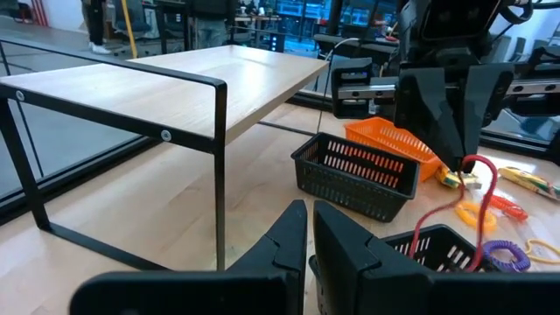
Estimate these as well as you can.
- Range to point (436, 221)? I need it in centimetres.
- 37.6cm
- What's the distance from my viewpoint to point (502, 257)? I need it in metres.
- 0.327m
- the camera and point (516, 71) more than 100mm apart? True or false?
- True
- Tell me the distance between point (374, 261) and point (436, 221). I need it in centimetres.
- 36.9cm
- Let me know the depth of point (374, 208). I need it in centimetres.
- 34.9cm
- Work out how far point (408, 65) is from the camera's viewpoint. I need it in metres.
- 0.241m
